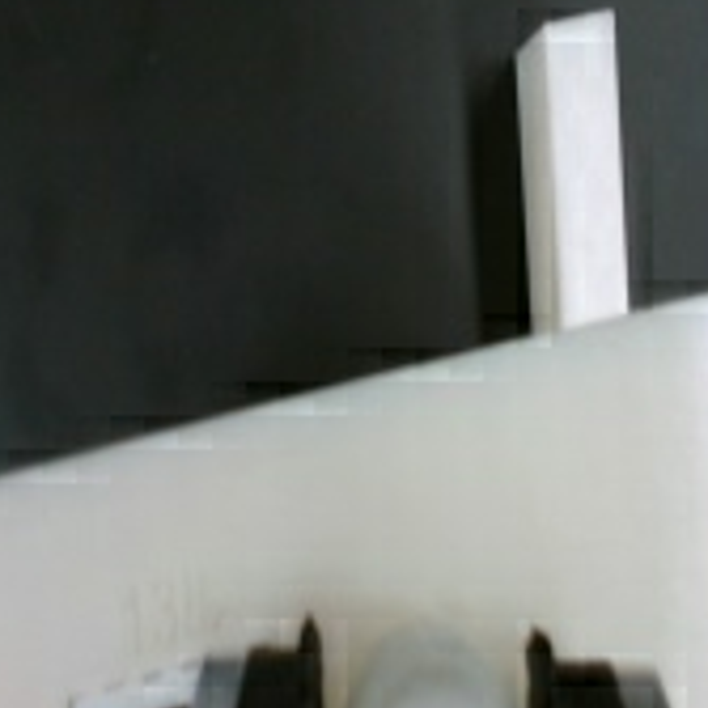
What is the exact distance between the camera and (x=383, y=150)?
21.8 centimetres

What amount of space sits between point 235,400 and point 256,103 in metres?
0.054

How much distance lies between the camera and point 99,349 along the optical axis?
0.715 feet

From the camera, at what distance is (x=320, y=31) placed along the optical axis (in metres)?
0.216

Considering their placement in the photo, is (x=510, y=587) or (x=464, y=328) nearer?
(x=510, y=587)

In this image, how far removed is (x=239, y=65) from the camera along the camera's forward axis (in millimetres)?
216

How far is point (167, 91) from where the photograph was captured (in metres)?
0.215

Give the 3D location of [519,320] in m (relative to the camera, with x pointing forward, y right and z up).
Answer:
(0.222, 0.056, 0.006)

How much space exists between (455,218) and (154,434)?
0.106 m

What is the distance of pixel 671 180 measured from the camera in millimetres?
222

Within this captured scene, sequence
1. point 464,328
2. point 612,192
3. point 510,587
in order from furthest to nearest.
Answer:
1. point 464,328
2. point 612,192
3. point 510,587

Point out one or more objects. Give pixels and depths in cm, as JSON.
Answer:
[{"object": "narrow white strip", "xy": [574, 171], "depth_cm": 19.0}]

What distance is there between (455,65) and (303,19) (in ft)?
0.165

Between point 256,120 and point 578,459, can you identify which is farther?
point 256,120

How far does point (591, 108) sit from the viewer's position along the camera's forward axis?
189 mm

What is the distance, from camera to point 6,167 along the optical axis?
21.5cm

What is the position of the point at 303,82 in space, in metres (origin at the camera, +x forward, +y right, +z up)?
(0.216, -0.016, 0.049)

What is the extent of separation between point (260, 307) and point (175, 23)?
57 mm
